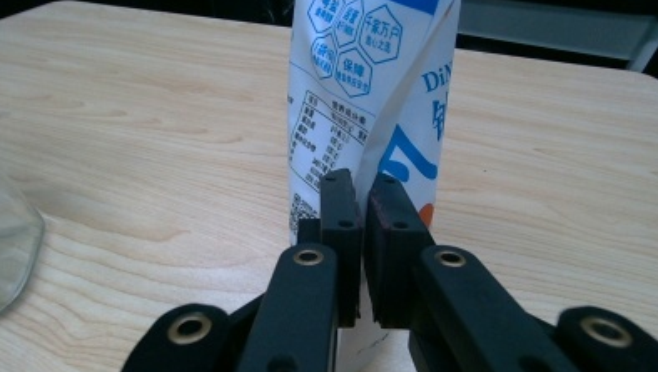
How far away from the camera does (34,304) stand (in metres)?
0.182

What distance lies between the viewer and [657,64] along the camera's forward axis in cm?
119.6

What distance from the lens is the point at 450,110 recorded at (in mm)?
312

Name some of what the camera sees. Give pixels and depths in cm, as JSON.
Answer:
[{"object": "pouch", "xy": [366, 97], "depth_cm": 10.0}]

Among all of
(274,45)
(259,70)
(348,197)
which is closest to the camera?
(348,197)

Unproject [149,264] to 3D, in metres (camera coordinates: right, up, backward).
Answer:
(-0.100, -0.044, -0.199)

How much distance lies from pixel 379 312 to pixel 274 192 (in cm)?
16.8

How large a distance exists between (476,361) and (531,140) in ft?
0.898

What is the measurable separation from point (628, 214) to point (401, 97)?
21.3cm

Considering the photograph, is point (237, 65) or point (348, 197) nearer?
point (348, 197)

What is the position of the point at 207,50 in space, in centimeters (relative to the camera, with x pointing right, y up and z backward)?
(-13.7, 15.3, -40.9)

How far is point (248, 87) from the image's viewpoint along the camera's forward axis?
0.346m

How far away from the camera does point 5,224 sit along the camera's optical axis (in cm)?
21.6

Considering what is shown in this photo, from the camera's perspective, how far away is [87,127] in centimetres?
30.0

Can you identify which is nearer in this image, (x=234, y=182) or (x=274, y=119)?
(x=234, y=182)

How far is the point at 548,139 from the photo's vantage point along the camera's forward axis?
281mm

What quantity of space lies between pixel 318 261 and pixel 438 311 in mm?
24

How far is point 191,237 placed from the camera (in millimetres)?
214
